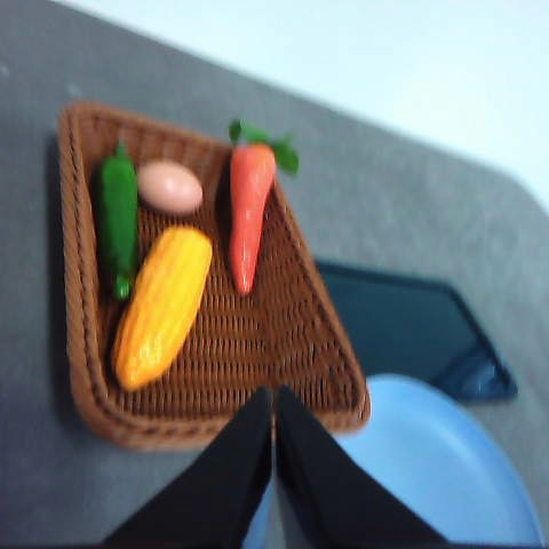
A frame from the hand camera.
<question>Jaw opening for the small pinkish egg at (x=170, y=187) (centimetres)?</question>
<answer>5.3 cm or so.</answer>
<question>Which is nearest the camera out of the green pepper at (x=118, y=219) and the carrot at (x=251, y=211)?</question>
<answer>The green pepper, it seems.</answer>
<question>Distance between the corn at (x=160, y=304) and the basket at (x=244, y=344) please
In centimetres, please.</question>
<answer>It's about 9.8 cm.</answer>
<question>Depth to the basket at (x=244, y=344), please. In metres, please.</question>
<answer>Close to 0.407 m.</answer>
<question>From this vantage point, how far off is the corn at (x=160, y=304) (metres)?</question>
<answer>Close to 0.330 m.</answer>
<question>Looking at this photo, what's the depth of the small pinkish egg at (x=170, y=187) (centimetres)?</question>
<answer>I'd say 43.3 cm.</answer>
